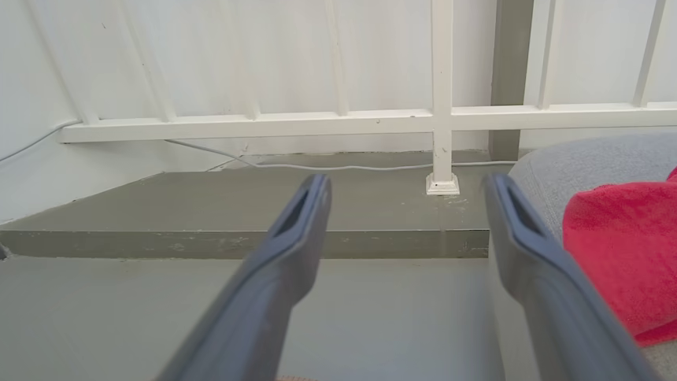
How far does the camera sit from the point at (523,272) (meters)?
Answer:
0.080 meters
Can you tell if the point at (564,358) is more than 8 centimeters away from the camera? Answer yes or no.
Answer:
No
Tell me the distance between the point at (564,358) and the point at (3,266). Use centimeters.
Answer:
119.4 centimeters
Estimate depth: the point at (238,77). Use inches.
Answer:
30.9 inches
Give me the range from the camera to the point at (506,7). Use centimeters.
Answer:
76.4 centimeters
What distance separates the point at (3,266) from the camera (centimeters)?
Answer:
95.5 centimeters
